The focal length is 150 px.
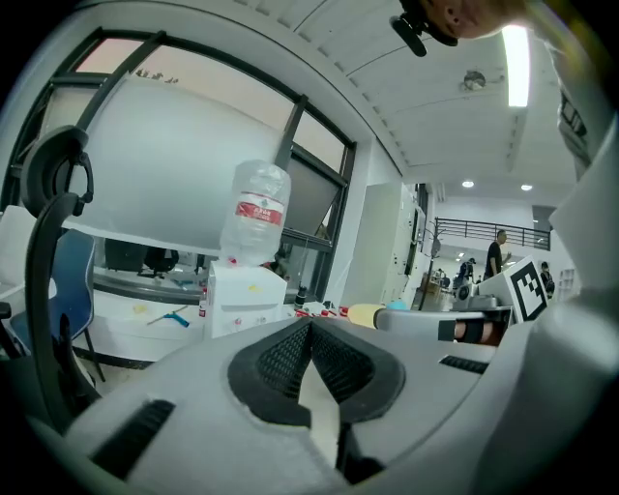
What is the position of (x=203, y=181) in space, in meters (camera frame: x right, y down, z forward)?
(-0.750, -0.461, 0.871)

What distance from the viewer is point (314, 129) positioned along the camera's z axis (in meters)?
1.400

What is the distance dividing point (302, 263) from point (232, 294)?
1355 mm

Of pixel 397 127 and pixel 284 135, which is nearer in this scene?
pixel 284 135

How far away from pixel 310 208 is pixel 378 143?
1400 mm

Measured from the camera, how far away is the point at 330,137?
155.8 cm

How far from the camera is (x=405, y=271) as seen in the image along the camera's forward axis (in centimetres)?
158.3

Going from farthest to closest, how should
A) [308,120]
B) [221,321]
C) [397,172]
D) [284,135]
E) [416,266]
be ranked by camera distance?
[397,172] → [416,266] → [308,120] → [284,135] → [221,321]

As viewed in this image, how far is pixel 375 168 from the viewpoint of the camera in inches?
65.24

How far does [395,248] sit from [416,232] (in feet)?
2.147

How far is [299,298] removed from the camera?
1.318m

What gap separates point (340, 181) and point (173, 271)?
2.017m

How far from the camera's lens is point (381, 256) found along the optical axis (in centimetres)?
127.3

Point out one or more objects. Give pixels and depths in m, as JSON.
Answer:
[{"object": "inverted bottle", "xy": [255, 208], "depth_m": 0.535}]

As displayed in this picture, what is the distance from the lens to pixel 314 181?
149.7cm

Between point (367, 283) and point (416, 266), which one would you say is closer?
point (367, 283)

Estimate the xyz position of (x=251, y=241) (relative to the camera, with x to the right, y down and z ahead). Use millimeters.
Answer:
(-216, -15, 544)

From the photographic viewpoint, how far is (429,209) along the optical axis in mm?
5129
